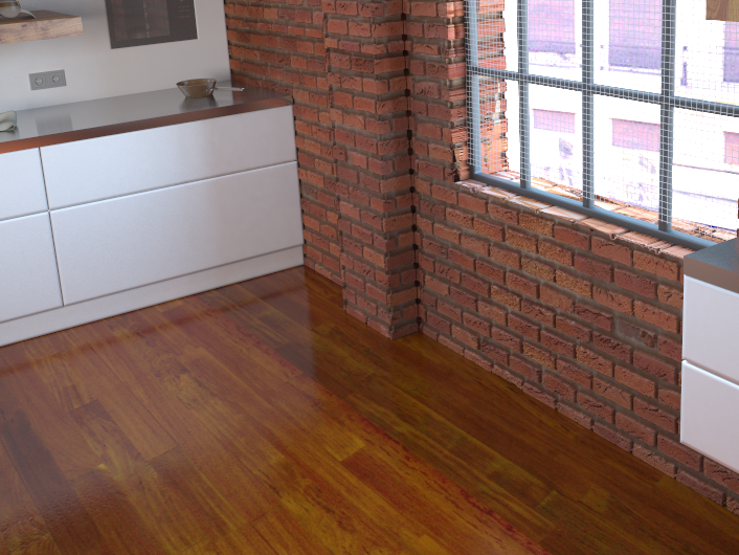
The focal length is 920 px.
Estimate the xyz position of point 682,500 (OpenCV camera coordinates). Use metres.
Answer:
(0.89, 0.63, 2.70)

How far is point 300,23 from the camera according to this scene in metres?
4.12

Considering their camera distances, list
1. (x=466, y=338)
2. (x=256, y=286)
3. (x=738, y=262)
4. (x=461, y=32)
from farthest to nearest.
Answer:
(x=256, y=286)
(x=466, y=338)
(x=461, y=32)
(x=738, y=262)

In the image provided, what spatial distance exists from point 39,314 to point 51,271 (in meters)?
0.20

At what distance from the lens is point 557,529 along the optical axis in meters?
2.63

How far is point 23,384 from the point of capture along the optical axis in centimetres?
365

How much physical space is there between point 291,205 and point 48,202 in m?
1.14

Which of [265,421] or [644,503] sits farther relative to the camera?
[265,421]

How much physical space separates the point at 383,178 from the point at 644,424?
52.6 inches

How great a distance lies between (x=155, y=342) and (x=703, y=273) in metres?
2.51

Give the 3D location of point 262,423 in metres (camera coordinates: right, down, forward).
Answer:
(-0.37, 0.49, 3.26)

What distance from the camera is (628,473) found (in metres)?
2.84

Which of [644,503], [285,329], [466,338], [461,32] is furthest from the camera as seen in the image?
[285,329]

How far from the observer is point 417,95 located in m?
3.46

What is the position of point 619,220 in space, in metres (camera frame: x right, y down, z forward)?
(0.77, -0.17, 2.81)

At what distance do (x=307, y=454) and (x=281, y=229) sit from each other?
168 cm

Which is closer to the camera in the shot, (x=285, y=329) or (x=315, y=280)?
(x=285, y=329)

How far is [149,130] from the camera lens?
4026 millimetres

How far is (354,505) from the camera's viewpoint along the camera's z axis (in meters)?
2.80

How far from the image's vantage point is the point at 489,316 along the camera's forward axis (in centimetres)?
340

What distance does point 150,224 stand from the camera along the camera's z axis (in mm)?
4160

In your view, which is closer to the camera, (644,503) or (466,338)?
(644,503)

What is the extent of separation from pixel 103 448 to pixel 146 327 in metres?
0.97
